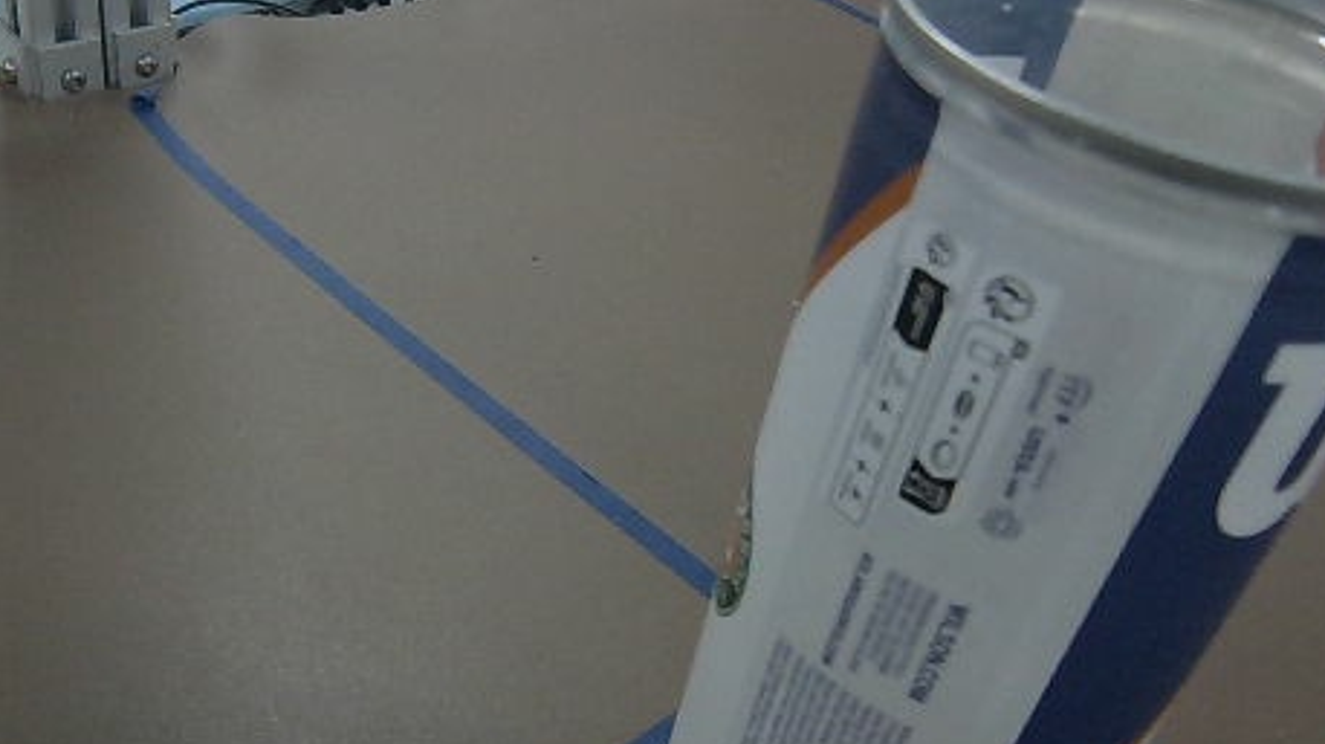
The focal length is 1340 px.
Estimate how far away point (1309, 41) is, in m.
0.184
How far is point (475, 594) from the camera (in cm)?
36.9
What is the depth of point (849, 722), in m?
0.200
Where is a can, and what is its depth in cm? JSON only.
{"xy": [1141, 233], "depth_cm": 14.1}
